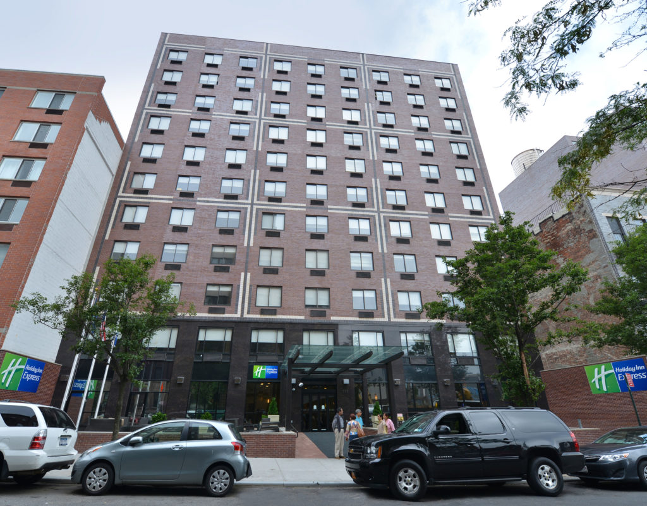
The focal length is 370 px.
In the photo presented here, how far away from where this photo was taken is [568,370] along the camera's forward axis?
76.5 ft

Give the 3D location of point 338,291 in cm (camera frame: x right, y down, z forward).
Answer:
(116, 290, 2778)

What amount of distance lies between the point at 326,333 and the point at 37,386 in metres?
17.3

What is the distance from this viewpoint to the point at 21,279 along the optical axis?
775 inches

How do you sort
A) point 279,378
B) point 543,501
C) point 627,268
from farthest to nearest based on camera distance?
point 279,378 → point 627,268 → point 543,501

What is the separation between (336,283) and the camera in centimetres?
2805

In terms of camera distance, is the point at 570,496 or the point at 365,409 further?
the point at 365,409

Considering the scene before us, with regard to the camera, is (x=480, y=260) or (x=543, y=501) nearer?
(x=543, y=501)

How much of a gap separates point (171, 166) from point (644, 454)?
32527 millimetres

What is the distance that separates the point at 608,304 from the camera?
1927 cm

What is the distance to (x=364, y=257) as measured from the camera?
96.4 ft

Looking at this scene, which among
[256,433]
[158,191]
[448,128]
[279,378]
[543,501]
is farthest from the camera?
[448,128]

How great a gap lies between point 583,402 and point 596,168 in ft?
78.8

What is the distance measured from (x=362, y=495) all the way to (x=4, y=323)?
1981 centimetres

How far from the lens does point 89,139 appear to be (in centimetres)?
2616

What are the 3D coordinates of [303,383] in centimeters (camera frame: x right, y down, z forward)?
(-136, 891, 2519)

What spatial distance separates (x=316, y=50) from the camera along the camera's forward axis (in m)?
40.2

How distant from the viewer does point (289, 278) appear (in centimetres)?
2764

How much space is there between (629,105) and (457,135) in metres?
32.6

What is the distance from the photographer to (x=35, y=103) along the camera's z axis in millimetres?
25438

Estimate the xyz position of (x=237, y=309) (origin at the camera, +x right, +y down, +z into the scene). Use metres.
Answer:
(-6.07, 4.03, 26.22)

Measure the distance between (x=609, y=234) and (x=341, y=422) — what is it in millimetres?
21824

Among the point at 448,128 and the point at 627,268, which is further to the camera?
the point at 448,128
